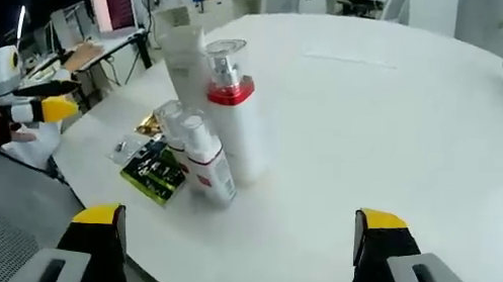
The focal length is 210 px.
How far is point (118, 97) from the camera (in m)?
0.546
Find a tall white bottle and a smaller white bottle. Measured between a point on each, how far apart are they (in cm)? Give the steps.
Tall white bottle: at (234, 111), depth ~ 18.7 cm
Smaller white bottle: at (206, 158), depth ~ 18.2 cm
Difference across the image ~ 4.7 cm
Depth difference = 18.7 - 18.2 = 0.5 cm
Total distance = sqrt(difference across the image**2 + depth difference**2) = sqrt(4.7**2 + 0.5**2) = 4.7 cm
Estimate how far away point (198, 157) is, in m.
0.182
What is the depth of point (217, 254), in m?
0.182
